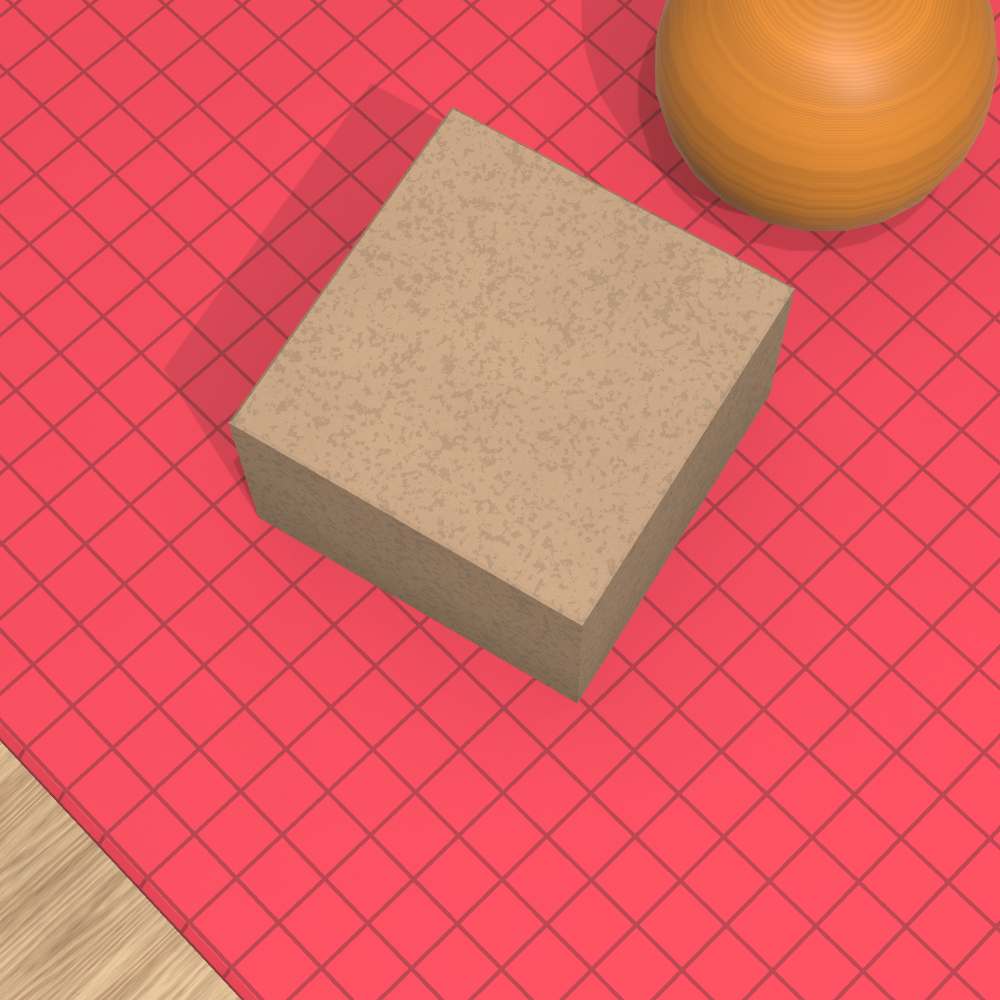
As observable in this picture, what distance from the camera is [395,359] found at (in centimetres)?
50.6

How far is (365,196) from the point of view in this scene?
0.589 meters

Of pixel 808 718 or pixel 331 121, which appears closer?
pixel 808 718

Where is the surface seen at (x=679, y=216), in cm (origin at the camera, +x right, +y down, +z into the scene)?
(4.6, -7.2, 58.5)

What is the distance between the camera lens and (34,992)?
1.447m

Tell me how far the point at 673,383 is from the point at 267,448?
0.090 meters

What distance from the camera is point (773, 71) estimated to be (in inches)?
20.54

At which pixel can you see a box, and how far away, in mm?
(512, 400), 502 mm

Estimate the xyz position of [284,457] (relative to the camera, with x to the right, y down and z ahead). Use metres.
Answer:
(-0.047, -0.009, 0.501)

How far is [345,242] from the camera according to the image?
0.584 m

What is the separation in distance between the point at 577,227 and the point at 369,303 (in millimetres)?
50

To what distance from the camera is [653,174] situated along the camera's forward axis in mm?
590

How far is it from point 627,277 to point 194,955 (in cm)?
102.4

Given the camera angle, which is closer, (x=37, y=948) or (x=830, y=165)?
(x=830, y=165)

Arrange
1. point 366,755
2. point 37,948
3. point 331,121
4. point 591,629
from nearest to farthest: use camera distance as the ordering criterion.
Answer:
point 591,629 → point 366,755 → point 331,121 → point 37,948

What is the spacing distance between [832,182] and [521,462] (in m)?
0.104

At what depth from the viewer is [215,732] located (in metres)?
0.538

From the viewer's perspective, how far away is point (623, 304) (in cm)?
51.0
